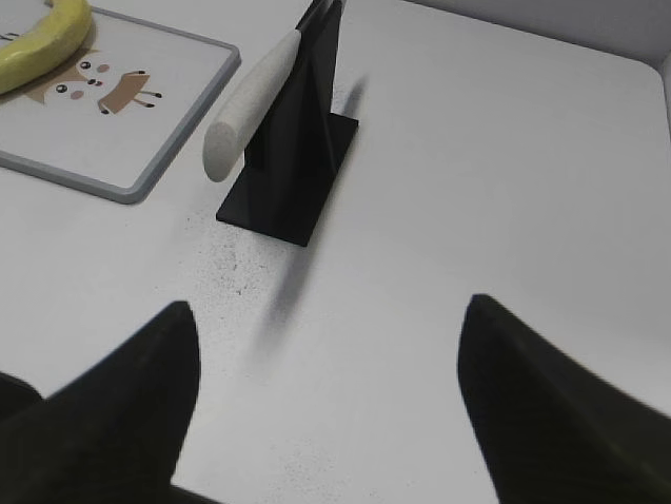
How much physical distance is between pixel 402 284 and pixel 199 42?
34.1 cm

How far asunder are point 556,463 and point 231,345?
308mm

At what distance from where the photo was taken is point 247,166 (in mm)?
359

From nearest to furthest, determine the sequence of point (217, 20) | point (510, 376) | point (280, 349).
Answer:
point (510, 376)
point (280, 349)
point (217, 20)

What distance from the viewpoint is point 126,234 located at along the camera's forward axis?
408 mm

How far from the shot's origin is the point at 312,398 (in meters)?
0.349

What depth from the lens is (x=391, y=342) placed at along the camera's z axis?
37.7cm

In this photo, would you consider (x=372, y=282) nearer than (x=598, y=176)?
Yes

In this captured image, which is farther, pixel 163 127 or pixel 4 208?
pixel 163 127

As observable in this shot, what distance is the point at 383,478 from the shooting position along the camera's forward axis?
1.070ft

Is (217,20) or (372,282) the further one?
(217,20)

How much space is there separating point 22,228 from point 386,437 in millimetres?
312

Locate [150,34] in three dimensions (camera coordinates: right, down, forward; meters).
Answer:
(-0.195, -0.229, 0.540)

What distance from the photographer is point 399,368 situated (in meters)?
0.366

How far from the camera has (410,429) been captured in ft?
1.128

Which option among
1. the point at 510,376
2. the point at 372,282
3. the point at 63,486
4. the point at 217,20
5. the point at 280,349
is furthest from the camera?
the point at 217,20

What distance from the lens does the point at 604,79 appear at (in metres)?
0.574

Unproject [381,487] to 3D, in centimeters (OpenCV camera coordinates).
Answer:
(2.8, 14.3, 32.3)

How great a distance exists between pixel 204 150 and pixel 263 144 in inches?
2.83

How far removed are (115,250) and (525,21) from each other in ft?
1.730

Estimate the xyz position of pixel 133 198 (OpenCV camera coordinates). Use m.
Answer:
(-0.164, -0.043, 0.422)

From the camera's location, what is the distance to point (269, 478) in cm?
32.0

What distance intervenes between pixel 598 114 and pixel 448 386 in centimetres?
35.5
